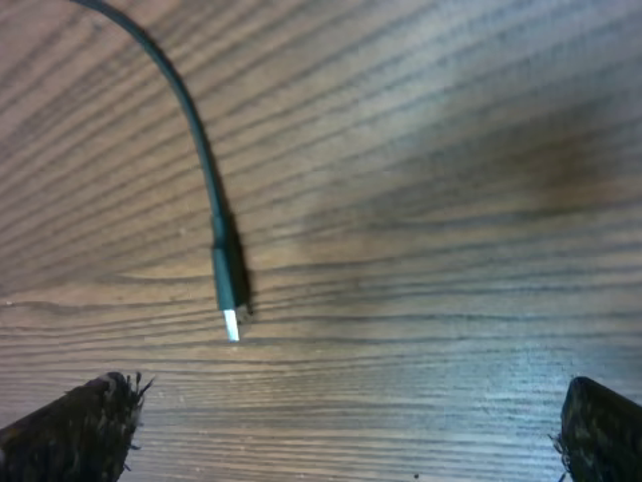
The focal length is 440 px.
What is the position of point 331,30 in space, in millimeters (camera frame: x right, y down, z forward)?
(3, -69, 141)

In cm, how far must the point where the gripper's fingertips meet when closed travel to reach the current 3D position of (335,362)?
8.4

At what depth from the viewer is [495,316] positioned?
0.477ft

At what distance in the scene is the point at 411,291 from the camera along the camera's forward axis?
15.5 centimetres

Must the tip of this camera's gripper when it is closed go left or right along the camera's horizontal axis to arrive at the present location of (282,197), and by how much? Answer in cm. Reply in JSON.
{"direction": "left", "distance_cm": 2.1}

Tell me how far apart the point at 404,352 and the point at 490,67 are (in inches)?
4.07

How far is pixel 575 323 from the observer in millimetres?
135

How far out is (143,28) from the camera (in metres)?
0.17

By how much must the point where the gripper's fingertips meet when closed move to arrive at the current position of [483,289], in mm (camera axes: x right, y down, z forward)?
(48, -18, 50)

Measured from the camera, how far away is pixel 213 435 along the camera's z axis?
0.717 feet

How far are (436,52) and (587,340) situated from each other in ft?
0.34

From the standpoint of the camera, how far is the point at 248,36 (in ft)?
0.50

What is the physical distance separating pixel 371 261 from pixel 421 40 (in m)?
0.07

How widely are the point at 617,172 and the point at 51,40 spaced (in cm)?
21.9

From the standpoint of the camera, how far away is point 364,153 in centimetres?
14.8

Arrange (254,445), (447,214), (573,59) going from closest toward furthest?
1. (573,59)
2. (447,214)
3. (254,445)

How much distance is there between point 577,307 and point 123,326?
20.1 cm

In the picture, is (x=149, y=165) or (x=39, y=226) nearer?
(x=149, y=165)

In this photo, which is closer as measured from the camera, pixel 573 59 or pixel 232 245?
pixel 573 59

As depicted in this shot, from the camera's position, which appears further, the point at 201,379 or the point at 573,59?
the point at 201,379

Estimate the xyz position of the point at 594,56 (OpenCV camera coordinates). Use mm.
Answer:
(76, -51, 114)

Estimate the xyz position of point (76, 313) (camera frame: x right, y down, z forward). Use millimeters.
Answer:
(-125, 38, 233)

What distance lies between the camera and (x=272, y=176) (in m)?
0.17

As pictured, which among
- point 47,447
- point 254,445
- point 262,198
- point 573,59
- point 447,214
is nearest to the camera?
point 47,447

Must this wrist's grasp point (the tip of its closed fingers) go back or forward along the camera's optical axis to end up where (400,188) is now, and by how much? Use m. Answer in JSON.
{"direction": "forward", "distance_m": 0.052}

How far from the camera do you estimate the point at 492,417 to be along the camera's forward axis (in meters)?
0.16

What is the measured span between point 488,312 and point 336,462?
0.10m
